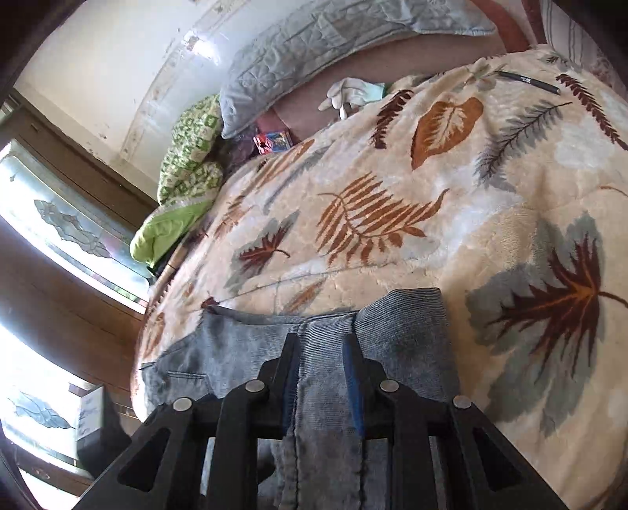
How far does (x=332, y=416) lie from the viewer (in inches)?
5.62

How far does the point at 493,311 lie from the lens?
124mm

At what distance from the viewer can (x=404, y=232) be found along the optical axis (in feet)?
0.700

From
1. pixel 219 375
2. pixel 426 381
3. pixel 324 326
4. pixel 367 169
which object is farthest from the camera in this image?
pixel 367 169

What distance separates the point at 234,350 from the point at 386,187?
259 millimetres

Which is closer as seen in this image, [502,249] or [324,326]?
[502,249]

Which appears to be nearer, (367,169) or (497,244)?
(497,244)

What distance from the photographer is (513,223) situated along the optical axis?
0.406ft

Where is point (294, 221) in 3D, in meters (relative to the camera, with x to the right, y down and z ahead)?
(-0.035, -0.080, 0.345)

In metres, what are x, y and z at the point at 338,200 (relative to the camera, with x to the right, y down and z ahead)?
(0.027, -0.100, 0.306)

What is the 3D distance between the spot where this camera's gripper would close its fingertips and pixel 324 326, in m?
0.045

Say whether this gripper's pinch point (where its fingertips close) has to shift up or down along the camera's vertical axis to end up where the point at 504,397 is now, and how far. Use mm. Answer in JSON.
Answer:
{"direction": "down", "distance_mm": 35}

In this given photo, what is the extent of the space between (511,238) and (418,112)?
288mm

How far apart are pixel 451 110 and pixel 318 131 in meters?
0.373

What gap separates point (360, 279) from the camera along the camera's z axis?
0.719 ft

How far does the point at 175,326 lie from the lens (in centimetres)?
41.6

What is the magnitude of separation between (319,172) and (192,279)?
36.6 centimetres

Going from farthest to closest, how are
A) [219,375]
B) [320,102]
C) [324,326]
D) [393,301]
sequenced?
[320,102], [219,375], [324,326], [393,301]

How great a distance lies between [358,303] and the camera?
207mm

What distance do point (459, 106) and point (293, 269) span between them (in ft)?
1.122

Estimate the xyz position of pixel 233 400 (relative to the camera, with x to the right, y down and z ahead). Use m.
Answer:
(-0.028, 0.041, 0.069)

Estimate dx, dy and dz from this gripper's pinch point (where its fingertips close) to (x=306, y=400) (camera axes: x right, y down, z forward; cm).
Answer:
(-1.0, 5.4, 3.1)

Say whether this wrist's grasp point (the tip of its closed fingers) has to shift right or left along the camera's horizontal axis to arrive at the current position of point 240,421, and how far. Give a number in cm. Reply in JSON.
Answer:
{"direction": "left", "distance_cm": 2.4}

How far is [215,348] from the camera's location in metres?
0.277

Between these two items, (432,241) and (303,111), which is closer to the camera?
(432,241)

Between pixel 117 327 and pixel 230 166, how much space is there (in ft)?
2.917

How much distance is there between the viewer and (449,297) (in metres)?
0.151
